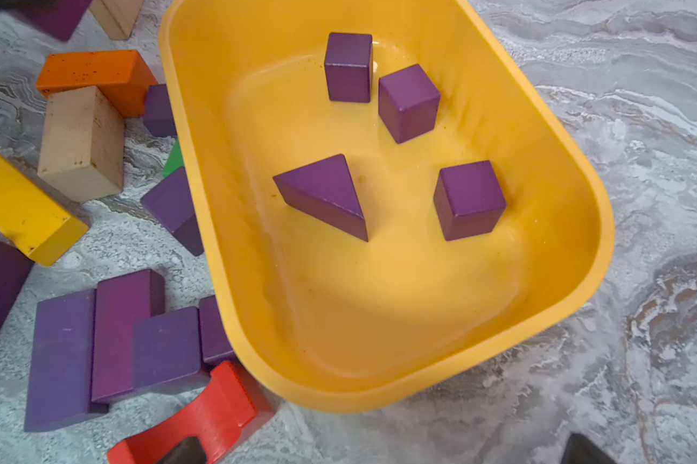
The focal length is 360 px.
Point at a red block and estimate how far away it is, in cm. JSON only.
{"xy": [231, 409], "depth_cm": 15.7}
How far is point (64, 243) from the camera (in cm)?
21.4
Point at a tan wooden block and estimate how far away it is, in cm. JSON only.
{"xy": [84, 127], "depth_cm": 21.7}
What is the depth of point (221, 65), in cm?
23.9
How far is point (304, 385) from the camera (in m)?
0.129
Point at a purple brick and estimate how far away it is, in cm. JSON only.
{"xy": [131, 295], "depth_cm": 19.2}
